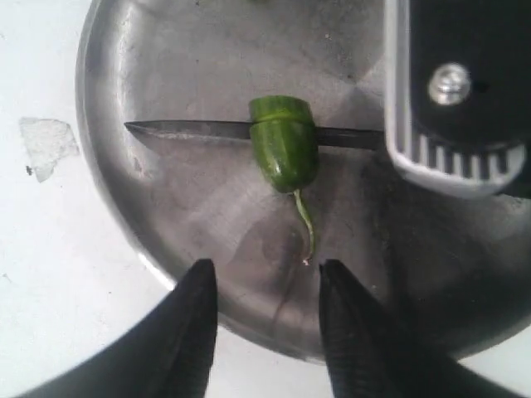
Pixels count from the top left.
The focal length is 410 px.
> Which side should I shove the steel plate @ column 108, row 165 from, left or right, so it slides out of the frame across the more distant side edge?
left
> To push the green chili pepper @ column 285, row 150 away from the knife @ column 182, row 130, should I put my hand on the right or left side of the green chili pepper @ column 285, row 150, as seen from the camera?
left
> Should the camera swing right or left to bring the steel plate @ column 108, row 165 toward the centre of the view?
left
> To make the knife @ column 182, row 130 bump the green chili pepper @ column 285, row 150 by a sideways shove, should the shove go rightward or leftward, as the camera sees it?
rightward
